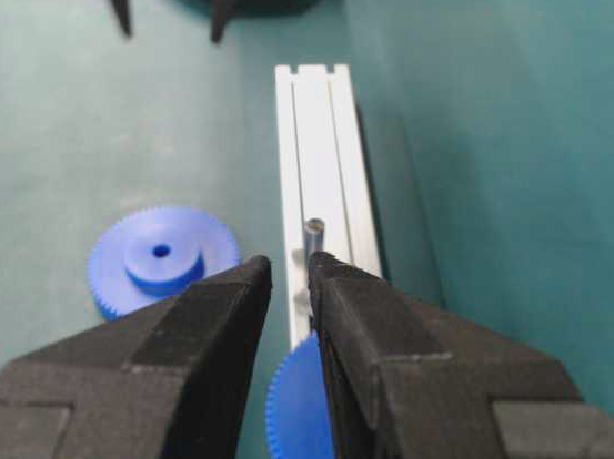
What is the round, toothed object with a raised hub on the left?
A blue gear
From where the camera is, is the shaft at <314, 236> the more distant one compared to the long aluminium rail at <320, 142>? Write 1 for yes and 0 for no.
0
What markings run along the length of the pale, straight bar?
Narrow parallel grooves run lengthwise along it.
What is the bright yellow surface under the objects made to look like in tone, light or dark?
It's not yellow; it's a darkish teal
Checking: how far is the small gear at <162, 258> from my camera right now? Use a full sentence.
Judging by eye, the small gear at <162, 258> is 18.1 inches from the camera.
